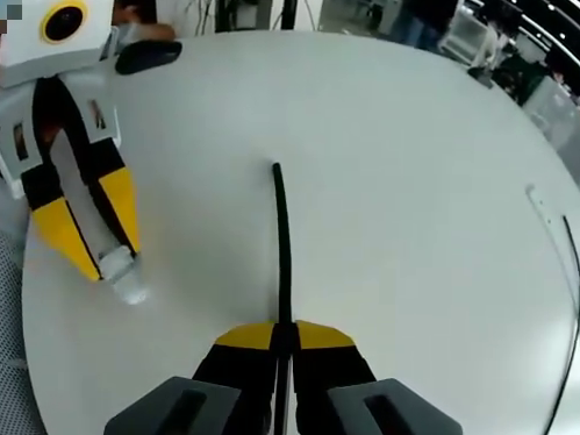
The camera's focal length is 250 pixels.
Please verify whether the lens is less than 300 cm from the point at (431, 47). Yes.
Is the point at (424, 209) less than 10 cm from the camera? No.
For the point at (145, 348) and the point at (459, 161), whose distance to the camera is larger? Use a full sentence. Of the point at (145, 348) and the point at (459, 161), the one farther from the camera is the point at (459, 161).
From where this photo was taken, how far away is the point at (462, 254)? Use a full sentence. The estimated depth of the point at (462, 254) from the camera is 16.6 cm.
Estimate depth: the point at (227, 339). Use a full sentence. The scene depth at the point at (227, 339) is 8.4 cm.
So how far away from us is the point at (458, 47) in this picture? Use a full sentence. The scene depth at the point at (458, 47) is 161.3 cm.
Can you estimate how far the point at (462, 254) is from the point at (424, 209)? Use a full sentence. distance from the point at (424, 209) to the point at (462, 254) is roughly 5.1 cm
